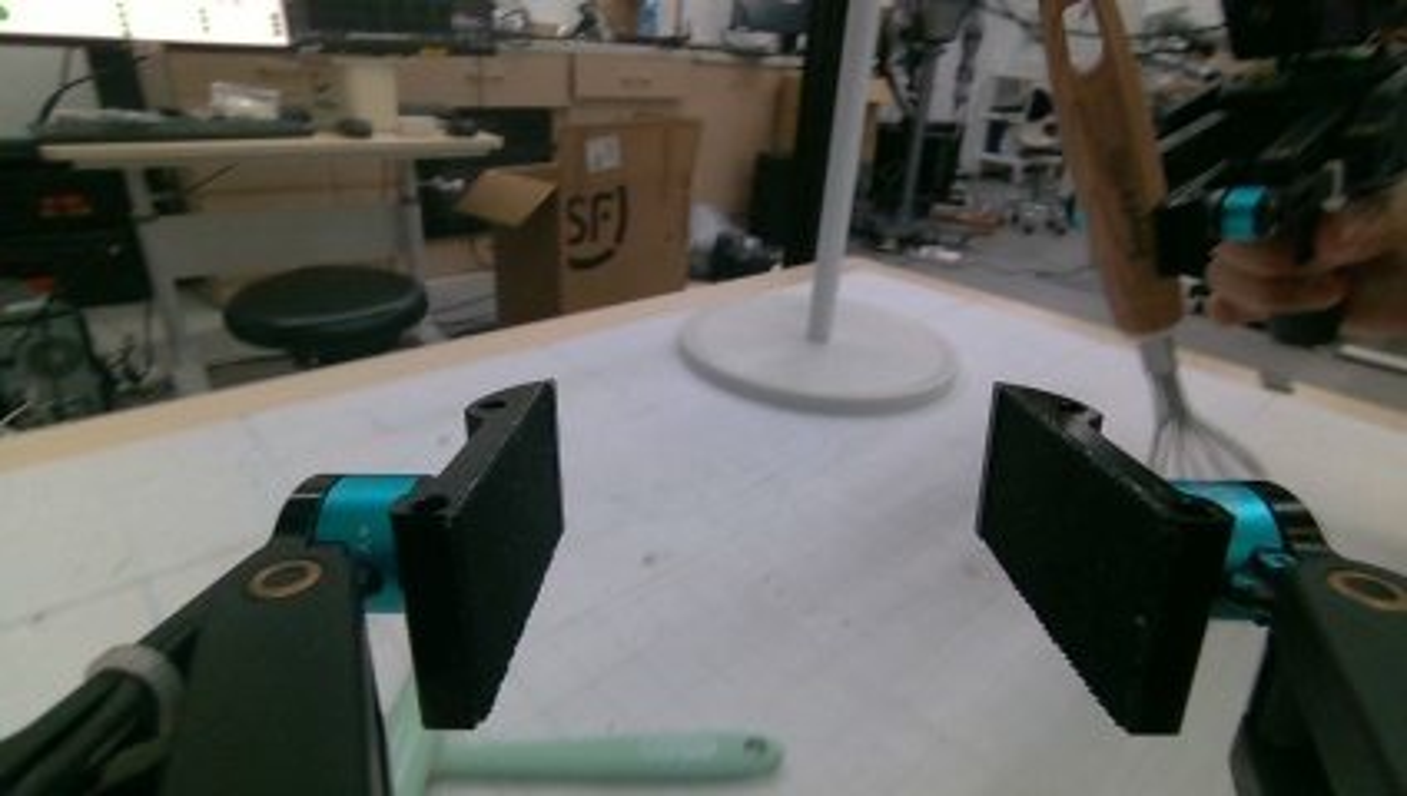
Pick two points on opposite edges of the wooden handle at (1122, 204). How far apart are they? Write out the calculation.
True span ≈ 8.8 cm
Opposite edges: (1092, 65), (1150, 334)
Apparent span = √((1150 − 1092)² + (334 − 65)²) = 275 px
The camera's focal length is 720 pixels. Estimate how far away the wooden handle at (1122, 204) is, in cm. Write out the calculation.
Distance = focal length × true span / apparent span = 720 × 8.8 / 275 = 23.0 cm
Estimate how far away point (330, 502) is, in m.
0.077
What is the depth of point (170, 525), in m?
0.322
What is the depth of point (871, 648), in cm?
28.0
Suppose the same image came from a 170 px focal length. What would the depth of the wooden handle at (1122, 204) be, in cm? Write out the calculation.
Distance = focal length × true span / apparent span = 170 × 8.8 / 275 = 5.4 cm
